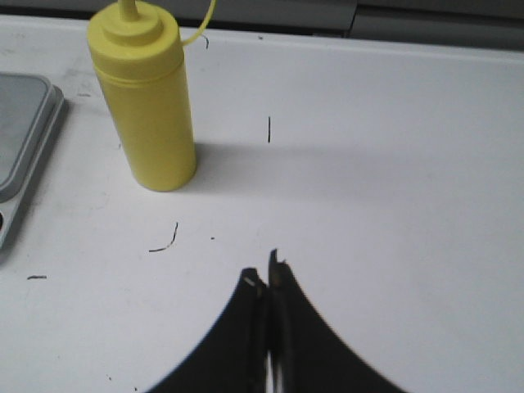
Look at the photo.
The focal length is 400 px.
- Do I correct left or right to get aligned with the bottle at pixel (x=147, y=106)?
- Left
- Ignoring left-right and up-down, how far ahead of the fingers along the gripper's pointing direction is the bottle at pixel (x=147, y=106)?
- ~0.197 meters
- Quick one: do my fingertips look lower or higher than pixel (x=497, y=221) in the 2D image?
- Lower
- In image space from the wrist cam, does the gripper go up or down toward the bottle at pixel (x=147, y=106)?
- Up
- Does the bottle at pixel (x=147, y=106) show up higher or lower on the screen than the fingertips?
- Higher
